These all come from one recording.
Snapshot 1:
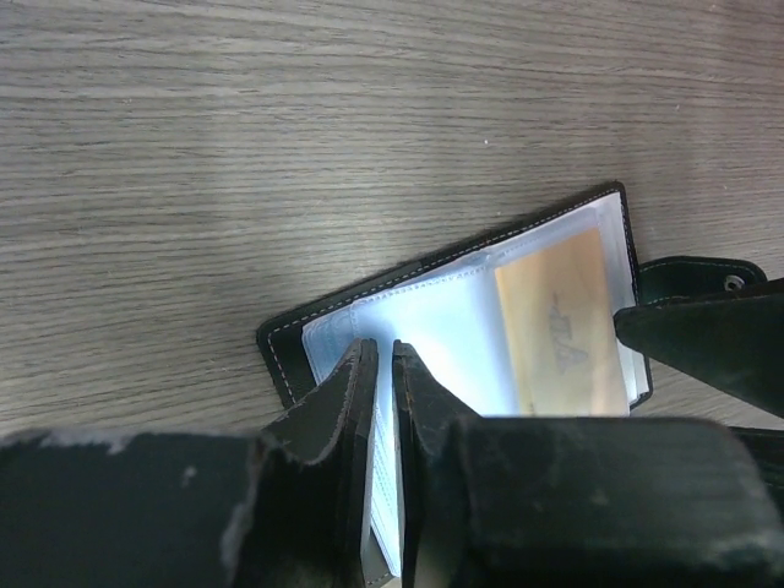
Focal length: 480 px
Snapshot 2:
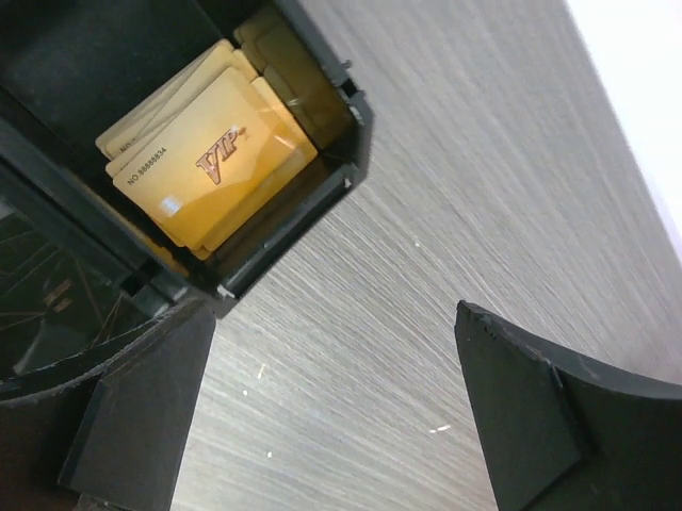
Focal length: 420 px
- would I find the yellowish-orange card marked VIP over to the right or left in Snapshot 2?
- Left.
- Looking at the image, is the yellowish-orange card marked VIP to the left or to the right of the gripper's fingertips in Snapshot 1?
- Right.
